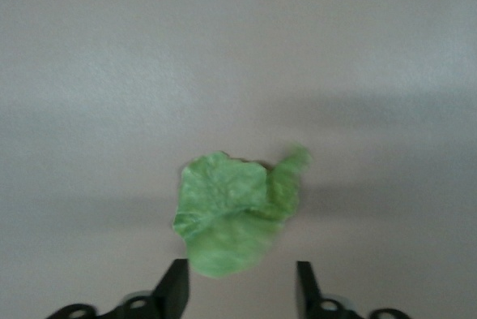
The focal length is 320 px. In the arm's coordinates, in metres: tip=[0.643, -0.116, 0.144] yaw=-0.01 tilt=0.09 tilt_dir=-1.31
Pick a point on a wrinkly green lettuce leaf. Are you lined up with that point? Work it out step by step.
Wrinkly green lettuce leaf: at (235, 213)
Going straight down, the gripper lands at: (247, 208)
Error right in the picture ≈ -0.011 m
Error up in the picture ≈ -0.005 m
Picture right, in the arm's axes = (cos(yaw), sin(yaw)) = (cos(-0.01), sin(-0.01)) = (1.000, -0.010)
Picture up, in the arm's axes = (-sin(yaw), cos(yaw)) = (0.010, 1.000)
Move = error right * picture right + error up * picture up = -0.011 * (1.000, -0.010) + (-0.005) * (0.010, 1.000) = (-0.011, -0.005) m
Target = tip + move = (0.643, -0.116) + (-0.011, -0.005) = (0.632, -0.121) m
Length of the move = sqrt((-0.011)^2 + (-0.005)^2) = 0.012 m
Lined up (within 0.02 m)? 0.012 < 0.02, so yes
